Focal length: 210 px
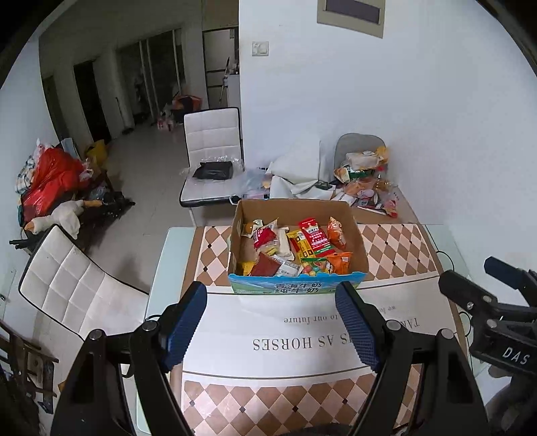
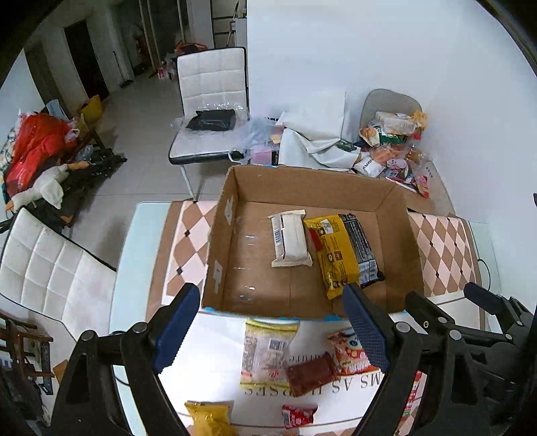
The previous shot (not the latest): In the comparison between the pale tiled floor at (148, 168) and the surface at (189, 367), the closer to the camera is the surface at (189, 367).
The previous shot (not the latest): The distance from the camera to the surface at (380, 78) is 81.3 centimetres.
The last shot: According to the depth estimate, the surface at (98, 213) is 121.0 centimetres from the camera.
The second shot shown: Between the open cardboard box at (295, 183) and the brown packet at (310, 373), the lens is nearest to the brown packet.
